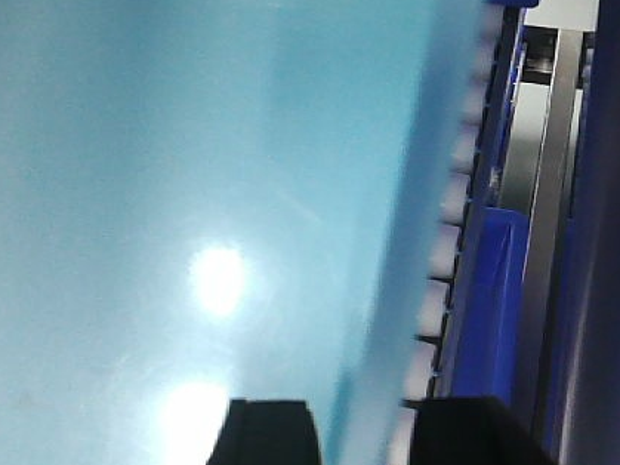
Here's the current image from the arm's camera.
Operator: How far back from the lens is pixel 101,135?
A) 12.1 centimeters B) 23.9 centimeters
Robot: B)
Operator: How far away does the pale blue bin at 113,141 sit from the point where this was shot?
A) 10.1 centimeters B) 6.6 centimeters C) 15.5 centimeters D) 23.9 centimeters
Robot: D)
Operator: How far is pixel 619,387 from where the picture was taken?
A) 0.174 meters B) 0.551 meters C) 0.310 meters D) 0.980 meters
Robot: C)
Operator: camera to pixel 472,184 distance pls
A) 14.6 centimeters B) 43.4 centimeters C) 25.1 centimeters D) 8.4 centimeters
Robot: B)
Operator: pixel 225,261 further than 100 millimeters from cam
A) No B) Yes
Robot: B)
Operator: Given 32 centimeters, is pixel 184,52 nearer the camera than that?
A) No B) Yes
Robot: B)
